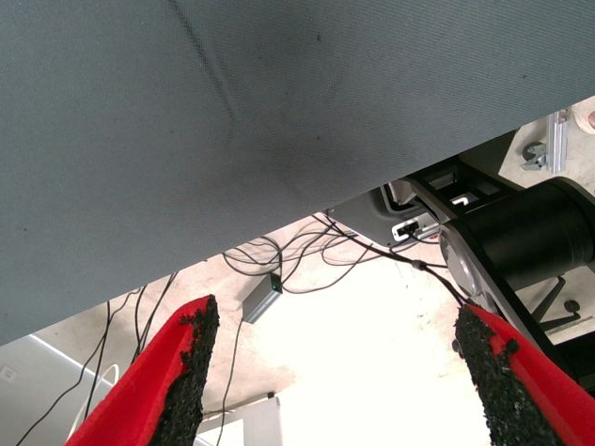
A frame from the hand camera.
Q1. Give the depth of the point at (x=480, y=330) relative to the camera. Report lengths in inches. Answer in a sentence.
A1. It's roughly 3.3 in from the lens.

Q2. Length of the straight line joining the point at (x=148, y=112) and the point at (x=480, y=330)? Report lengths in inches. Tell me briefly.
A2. Estimated: 6.0 in.

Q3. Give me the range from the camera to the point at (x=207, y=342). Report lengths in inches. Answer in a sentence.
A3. It's 3.5 in away.

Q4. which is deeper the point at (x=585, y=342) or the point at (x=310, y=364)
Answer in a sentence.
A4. The point at (x=310, y=364) is more distant.

